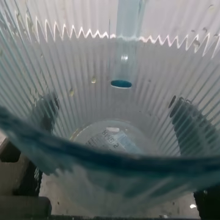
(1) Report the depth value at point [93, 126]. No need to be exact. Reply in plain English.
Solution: Point [93, 126] has a depth from the camera of 17cm.
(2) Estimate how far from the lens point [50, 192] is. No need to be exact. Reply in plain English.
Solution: The camera sees point [50, 192] at a depth of 14cm.
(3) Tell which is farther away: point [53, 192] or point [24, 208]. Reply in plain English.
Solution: Measured from the camera, the farther of point [53, 192] and point [24, 208] is point [53, 192].
